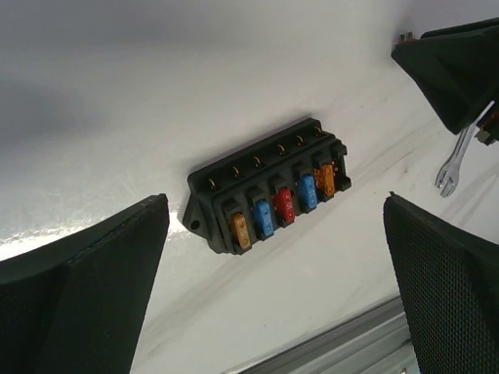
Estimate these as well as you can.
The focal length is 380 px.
Query: width of the fuse box?
Result: about 51 mm
Query: Depth-wise, the wrench or the small orange fuse near <324, 176>: which comes first?
Result: the small orange fuse
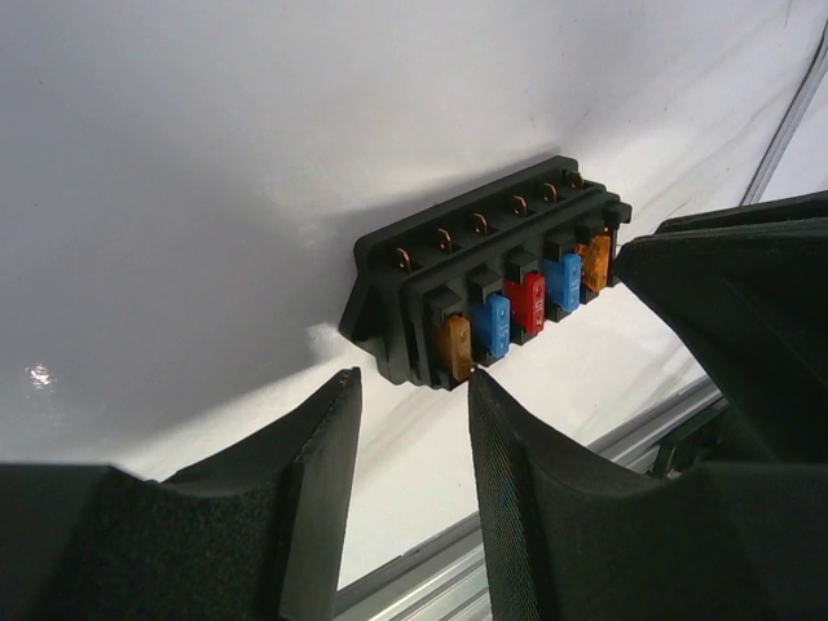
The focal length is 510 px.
Query: Depth-wise, the fuse box or the small orange fuse near <597, 252>: which comes first?
Result: the fuse box
